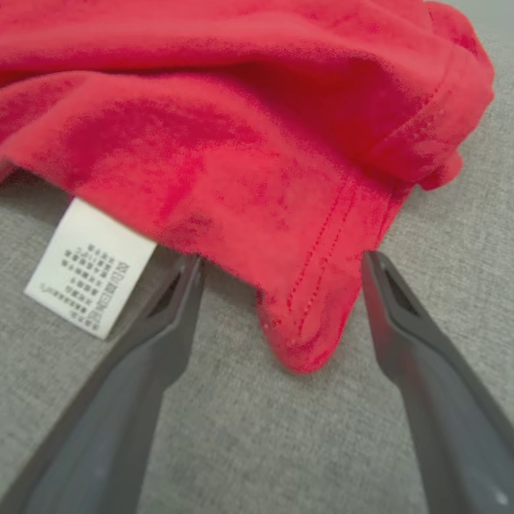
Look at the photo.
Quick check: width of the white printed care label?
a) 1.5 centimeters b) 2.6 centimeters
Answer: b
